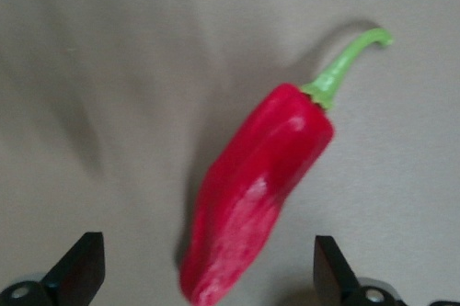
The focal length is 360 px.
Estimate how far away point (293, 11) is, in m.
0.170
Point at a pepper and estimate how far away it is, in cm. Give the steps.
Position in the image: (281, 139)
Edges: (234, 135), (301, 177)
Apparent size = sqrt((301 - 234)**2 + (177 - 135)**2) = 79 px
Real size ~ 3.7 cm
Distance = focal length * real size / apparent size = 360 * 3.7 / 79 = 16.9 cm
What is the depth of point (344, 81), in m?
0.180
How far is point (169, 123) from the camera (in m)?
0.186
